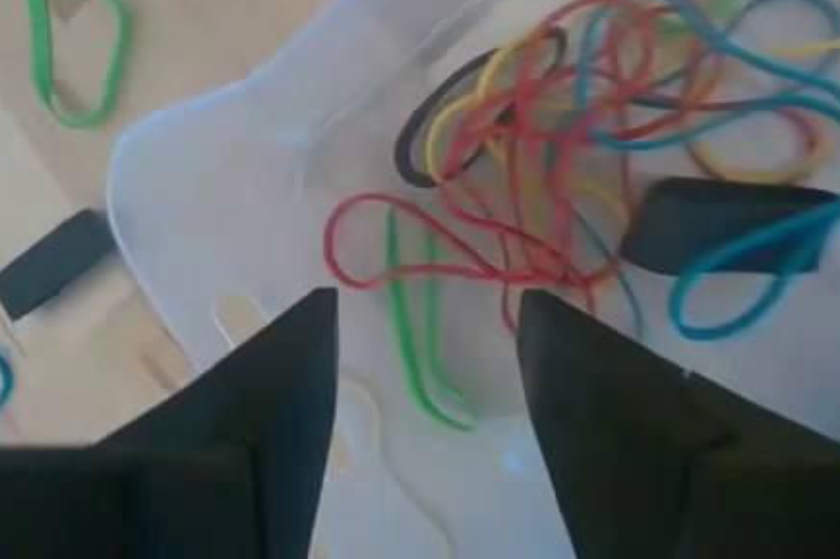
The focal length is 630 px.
Depth estimate for the bin at [217, 175], please. In mm, please. No need to be exact. Tell me briefly. -> Maybe 234 mm.
What is the separation between the fingertips and the black block at [719, 231] in mm? No need to be exact. Tell me briefly. -> Close to 92 mm.
Side offset from my fingertips to the bin at [217, 175] in mm? No need to be exact. Tell me briefly. -> From here, 67 mm left.
